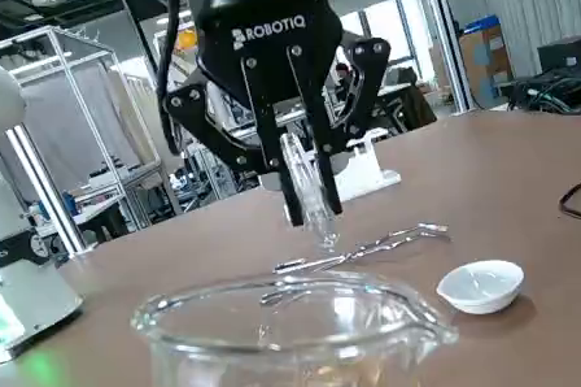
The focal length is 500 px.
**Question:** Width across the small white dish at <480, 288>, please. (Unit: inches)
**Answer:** About 2.6 inches.

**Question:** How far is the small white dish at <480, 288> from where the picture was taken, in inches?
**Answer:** About 15.9 inches.

